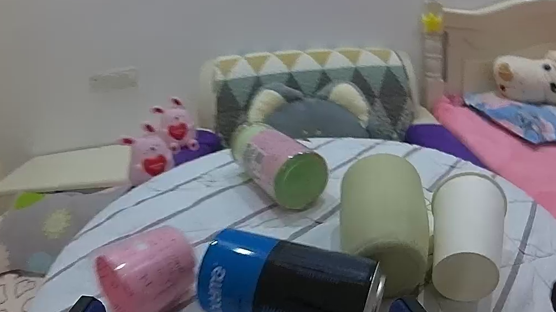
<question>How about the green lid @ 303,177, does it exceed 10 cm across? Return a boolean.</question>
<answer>False</answer>
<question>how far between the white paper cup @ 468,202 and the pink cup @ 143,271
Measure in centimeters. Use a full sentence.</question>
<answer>The white paper cup @ 468,202 and the pink cup @ 143,271 sit about 23.9 cm from each other.</answer>
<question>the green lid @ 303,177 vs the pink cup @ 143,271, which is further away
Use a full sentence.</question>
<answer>In terms of distance to the camera, between the green lid @ 303,177 and the pink cup @ 143,271 the larger belongs to the green lid.</answer>
